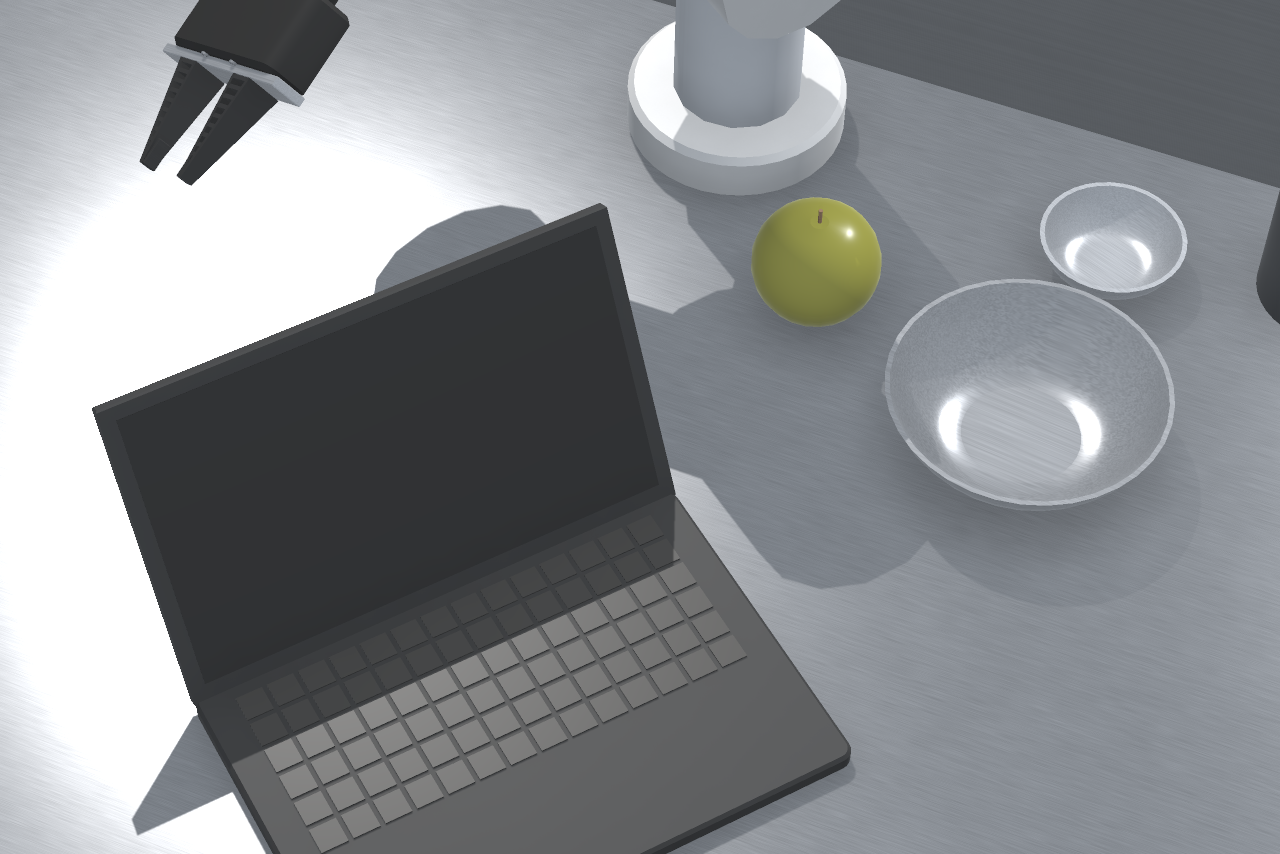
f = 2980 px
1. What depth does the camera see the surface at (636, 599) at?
6 ft
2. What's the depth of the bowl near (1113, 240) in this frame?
6 ft
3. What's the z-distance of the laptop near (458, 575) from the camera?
6 ft
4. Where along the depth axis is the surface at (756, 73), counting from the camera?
6 ft
